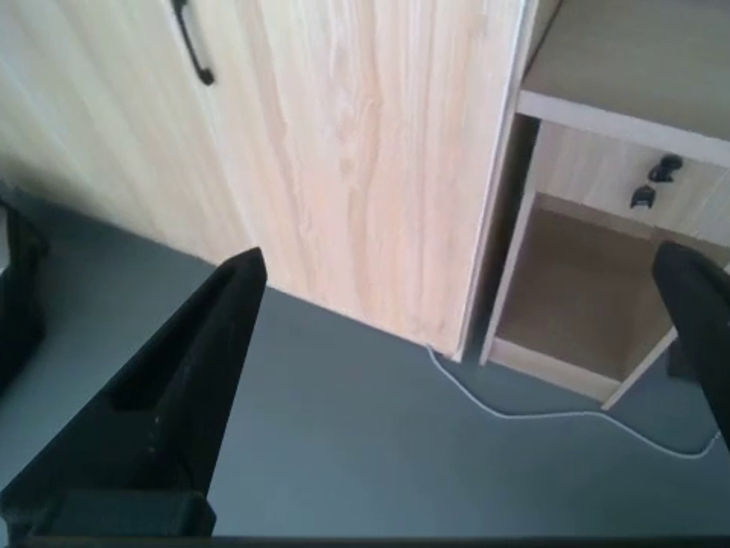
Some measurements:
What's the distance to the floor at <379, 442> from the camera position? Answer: 0.977 m.
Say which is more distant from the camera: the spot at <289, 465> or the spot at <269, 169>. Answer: The spot at <289, 465>.
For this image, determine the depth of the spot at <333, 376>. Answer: 1.055 m.
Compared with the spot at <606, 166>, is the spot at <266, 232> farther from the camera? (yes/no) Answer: Yes.
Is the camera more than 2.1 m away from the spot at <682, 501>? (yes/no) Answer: No.
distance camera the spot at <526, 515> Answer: 0.894 m.
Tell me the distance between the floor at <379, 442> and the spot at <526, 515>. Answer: 0.303 m.
